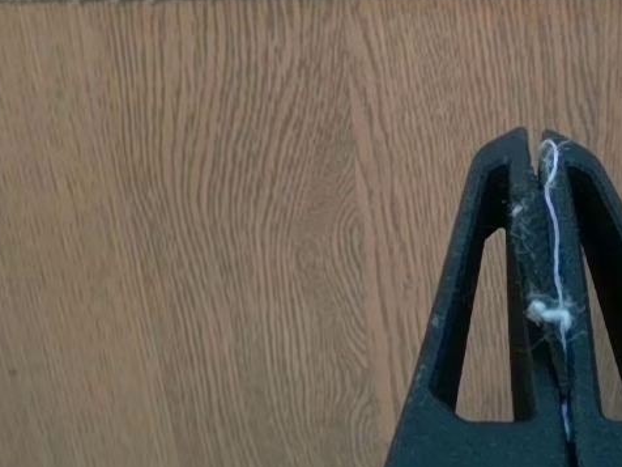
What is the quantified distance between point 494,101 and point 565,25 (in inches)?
2.11

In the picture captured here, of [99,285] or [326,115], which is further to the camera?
[99,285]

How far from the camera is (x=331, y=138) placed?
469mm

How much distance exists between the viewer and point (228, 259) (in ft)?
1.70

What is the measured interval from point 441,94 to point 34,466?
15.13 inches

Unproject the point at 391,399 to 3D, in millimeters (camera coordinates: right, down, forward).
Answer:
(52, 104, 538)

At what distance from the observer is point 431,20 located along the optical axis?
42.9 centimetres

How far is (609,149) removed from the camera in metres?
0.44

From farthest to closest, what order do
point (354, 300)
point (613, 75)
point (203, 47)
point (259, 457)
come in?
1. point (259, 457)
2. point (354, 300)
3. point (203, 47)
4. point (613, 75)

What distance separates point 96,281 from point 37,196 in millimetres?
61

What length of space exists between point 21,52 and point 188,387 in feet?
0.74

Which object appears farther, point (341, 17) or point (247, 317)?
point (247, 317)

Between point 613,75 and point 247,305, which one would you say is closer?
point 613,75

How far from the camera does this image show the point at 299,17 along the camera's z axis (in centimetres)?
44.4

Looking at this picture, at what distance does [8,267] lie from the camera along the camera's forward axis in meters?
0.56

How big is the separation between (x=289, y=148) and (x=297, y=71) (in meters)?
0.04

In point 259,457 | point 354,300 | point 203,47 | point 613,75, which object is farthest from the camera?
point 259,457

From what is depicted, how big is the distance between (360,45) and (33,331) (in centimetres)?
28.3

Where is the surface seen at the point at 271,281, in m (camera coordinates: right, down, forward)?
(-0.021, 0.029, 0.519)

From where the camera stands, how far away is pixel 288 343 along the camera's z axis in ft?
1.76

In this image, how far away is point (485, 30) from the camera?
1.394ft

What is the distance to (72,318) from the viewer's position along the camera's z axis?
0.56m

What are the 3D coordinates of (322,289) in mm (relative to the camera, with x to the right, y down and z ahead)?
(8, 33, 514)
